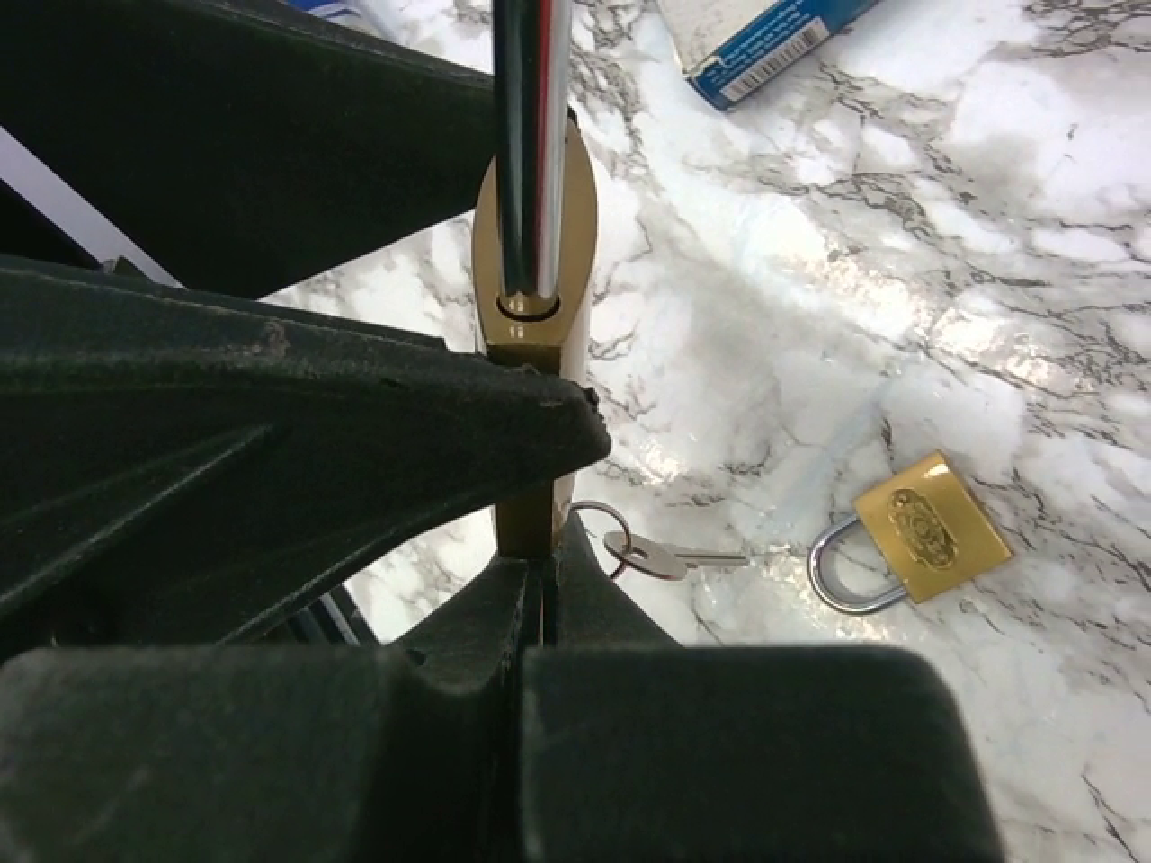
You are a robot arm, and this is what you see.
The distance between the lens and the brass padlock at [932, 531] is 207mm.
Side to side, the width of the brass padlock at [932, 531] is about 36mm.
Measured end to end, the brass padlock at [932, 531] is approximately 58mm.
